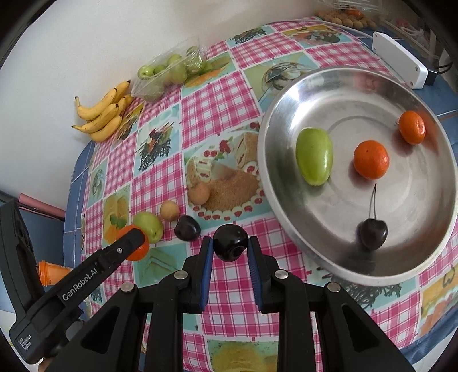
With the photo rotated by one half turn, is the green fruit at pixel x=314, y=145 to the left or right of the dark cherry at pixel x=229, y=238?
left
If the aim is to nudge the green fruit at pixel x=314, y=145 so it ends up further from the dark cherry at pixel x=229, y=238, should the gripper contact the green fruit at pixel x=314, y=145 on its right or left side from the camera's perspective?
left
